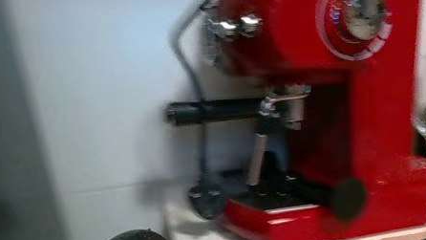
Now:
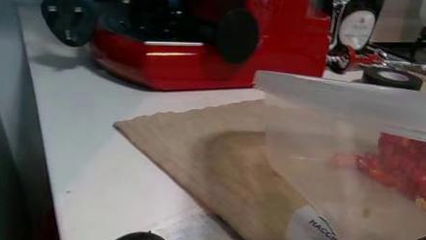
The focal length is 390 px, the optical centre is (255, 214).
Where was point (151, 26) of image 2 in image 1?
[268, 192]
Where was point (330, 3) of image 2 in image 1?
[424, 143]
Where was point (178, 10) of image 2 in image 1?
[290, 177]
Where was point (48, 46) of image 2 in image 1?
[184, 213]
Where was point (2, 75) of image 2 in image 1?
hidden
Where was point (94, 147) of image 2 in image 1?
out of view
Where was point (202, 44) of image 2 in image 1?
[315, 206]
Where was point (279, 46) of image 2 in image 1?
[385, 198]
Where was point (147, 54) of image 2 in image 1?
[269, 221]
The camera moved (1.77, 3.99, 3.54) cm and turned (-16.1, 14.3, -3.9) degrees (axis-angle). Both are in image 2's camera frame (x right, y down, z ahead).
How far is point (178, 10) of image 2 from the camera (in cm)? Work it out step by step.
In image 1: (290, 177)
Lens distortion: small
With the camera's turn undone = (290, 177) rotated by (16.1, -14.3, 3.9) degrees = (197, 58)
Disparity in y = 58 - 10 = 48 px
Pixels from centre = 58 - 214 = -156 px
Depth = (focal length * move down - pixels from centre * move ahead) / disparity = (390 * 3.99 - (-156) * 3.54) / 48 = (1556.1 - (-552.24)) / 48 = 2108.34 / 48 = 43.9 cm
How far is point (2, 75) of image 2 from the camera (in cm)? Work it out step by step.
In image 1: hidden, so can't triangulate
Depth by eye ≈ 49.9 cm
